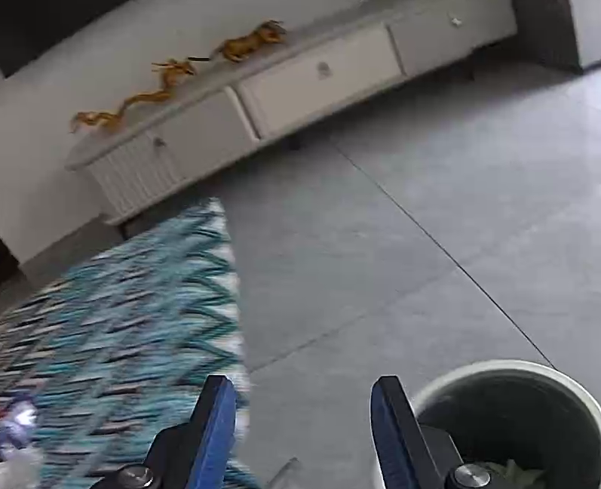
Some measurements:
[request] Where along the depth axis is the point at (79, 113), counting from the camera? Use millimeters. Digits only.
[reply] 1556
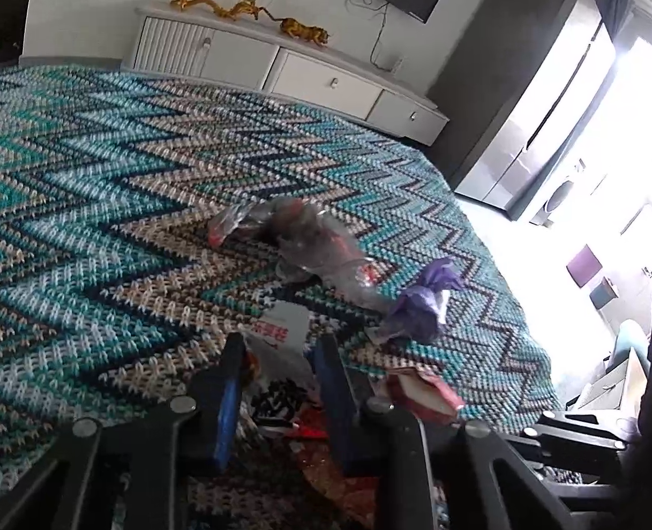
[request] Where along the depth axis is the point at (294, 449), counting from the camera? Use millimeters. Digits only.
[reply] 105
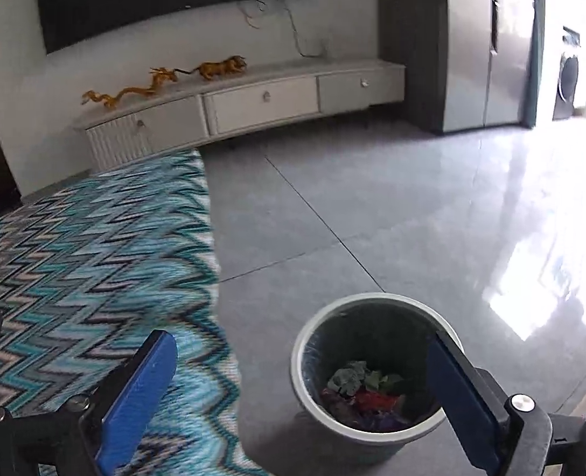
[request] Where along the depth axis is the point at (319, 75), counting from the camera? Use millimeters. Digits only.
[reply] 1597
